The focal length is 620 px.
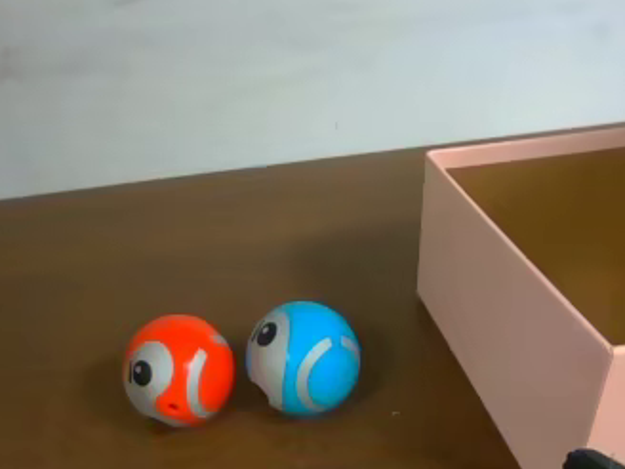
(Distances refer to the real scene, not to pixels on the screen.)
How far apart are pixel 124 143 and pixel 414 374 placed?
0.377 m

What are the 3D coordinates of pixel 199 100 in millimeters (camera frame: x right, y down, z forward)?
(-109, -127, 589)

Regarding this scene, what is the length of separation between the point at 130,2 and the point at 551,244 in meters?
0.397

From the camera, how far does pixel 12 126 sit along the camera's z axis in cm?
56.6

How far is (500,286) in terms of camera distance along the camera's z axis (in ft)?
0.977

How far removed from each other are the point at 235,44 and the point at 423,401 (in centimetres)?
37.6

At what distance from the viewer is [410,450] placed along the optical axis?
30.9 centimetres

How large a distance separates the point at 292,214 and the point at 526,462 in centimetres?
30.1

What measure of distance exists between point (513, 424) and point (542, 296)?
7.8 cm

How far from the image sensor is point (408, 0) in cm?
58.4

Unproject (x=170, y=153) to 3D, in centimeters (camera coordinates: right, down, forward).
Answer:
(-14.1, -8.0, 60.8)

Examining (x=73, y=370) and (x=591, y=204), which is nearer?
(x=73, y=370)

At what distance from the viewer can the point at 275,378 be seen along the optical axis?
0.993 ft

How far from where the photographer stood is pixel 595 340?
0.742ft

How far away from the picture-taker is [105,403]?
345mm

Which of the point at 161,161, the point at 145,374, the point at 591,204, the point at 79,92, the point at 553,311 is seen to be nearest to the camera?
the point at 553,311

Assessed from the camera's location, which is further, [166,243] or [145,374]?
[166,243]

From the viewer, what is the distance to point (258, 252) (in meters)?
0.486

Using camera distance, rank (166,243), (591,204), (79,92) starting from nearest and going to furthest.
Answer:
(591,204) < (166,243) < (79,92)

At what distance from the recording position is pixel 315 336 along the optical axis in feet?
0.996

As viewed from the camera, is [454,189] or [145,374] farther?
[454,189]

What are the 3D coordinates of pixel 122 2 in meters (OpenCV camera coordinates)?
(-0.165, -0.201, 0.537)

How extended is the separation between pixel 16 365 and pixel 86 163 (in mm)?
270
